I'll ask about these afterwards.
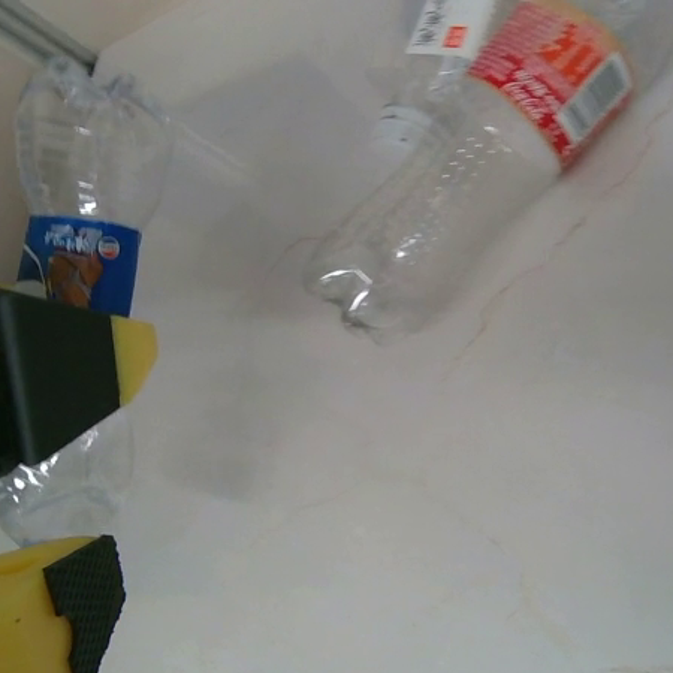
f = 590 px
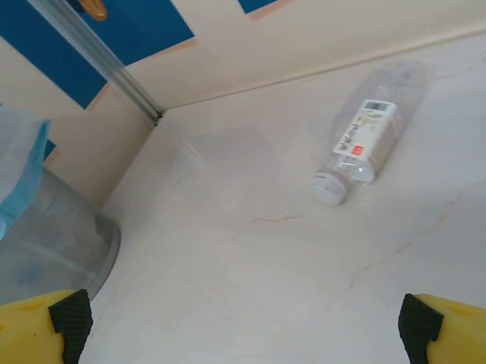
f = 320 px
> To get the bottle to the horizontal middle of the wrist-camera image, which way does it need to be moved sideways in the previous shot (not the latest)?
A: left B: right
A
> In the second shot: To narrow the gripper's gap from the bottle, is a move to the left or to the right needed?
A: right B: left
A
